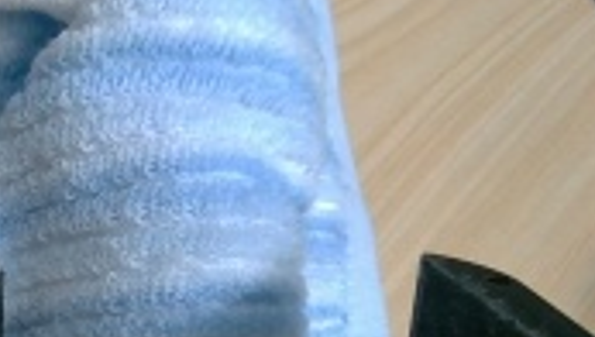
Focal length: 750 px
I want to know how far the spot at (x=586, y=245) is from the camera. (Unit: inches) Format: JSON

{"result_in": 12.0}

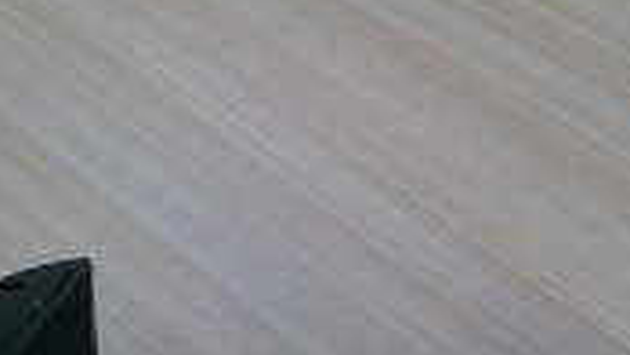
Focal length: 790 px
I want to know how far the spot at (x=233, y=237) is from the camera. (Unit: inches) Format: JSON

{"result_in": 6.3}

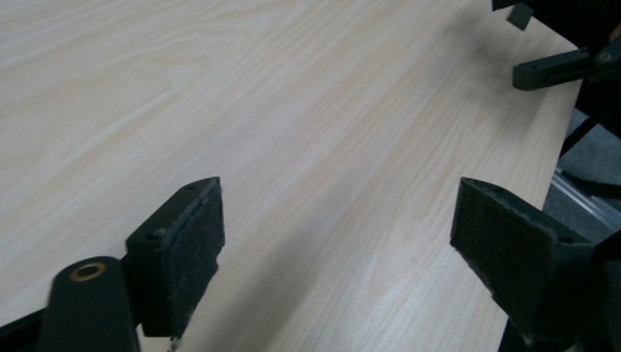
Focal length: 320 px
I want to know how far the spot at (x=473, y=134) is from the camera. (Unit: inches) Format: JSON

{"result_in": 9.3}

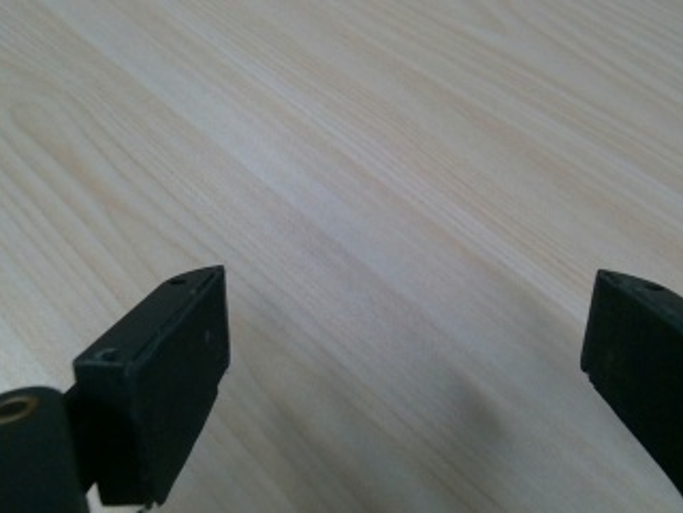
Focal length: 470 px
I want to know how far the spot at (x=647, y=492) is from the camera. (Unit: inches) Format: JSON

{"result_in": 4.6}

